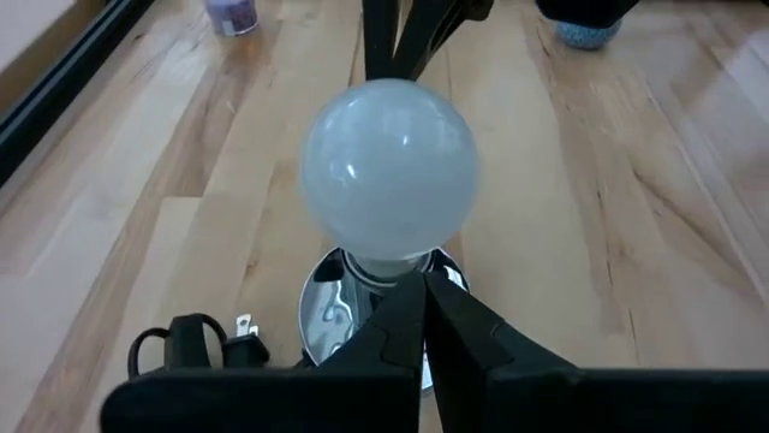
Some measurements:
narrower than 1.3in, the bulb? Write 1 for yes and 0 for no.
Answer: 0
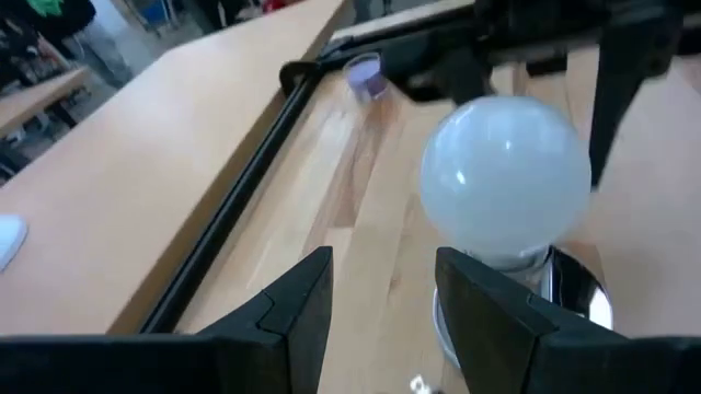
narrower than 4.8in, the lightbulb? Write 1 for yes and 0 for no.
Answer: 1
